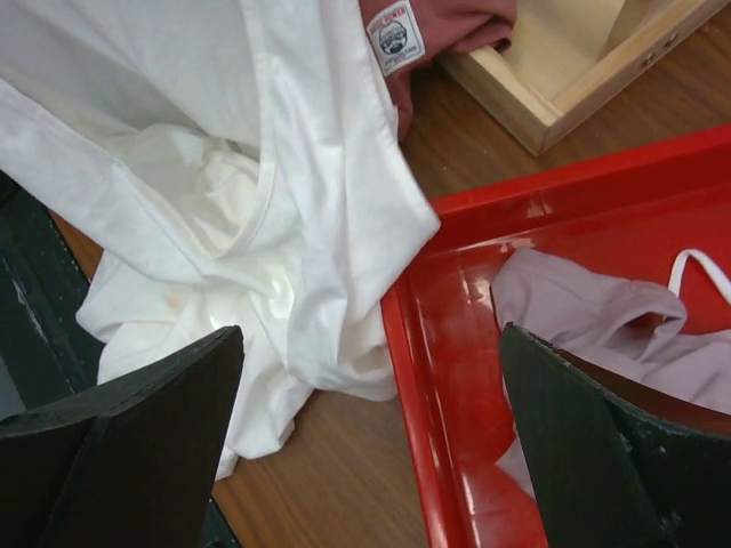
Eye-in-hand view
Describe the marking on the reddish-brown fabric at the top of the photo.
A white label with dark print
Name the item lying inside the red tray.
A mauve cloth garment is lying in the red tray.
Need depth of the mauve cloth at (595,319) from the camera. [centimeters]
~32.1cm.
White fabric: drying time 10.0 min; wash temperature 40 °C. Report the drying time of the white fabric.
The drying time of the white fabric is 10.0 min.
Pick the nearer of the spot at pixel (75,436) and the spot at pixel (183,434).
The spot at pixel (75,436).
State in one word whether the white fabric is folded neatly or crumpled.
Crumpled
